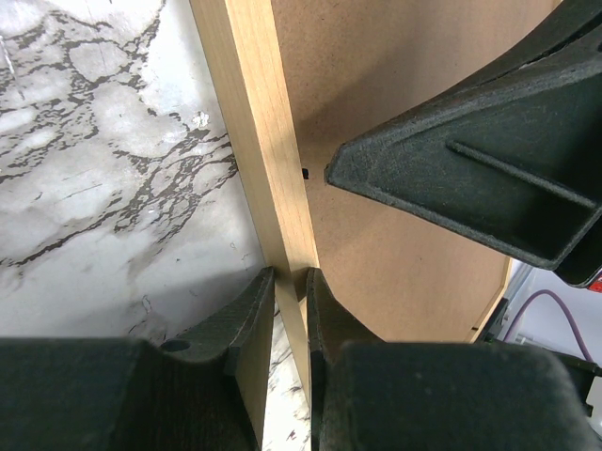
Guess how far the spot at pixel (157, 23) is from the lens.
3.5 inches
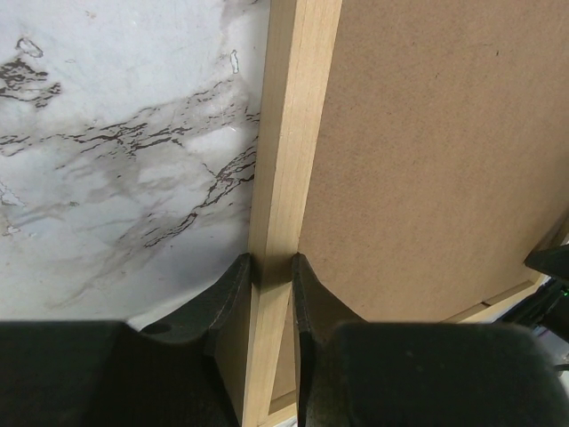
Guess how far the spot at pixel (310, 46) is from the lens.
4.0 inches
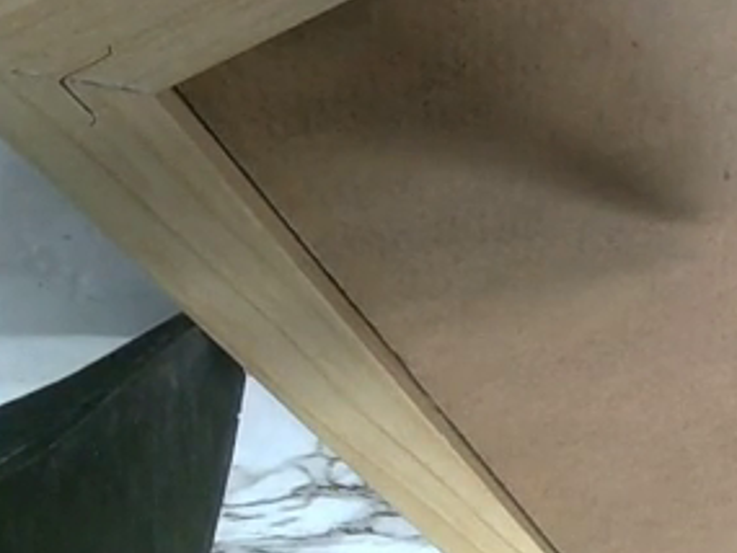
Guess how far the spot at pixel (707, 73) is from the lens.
5.2 inches
